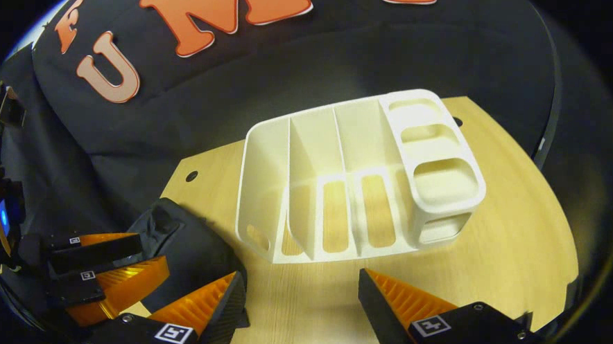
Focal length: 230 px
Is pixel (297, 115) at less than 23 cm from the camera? No.
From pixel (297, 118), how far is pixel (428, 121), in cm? 21.5 cm.
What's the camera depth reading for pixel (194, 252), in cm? 37.3 cm.
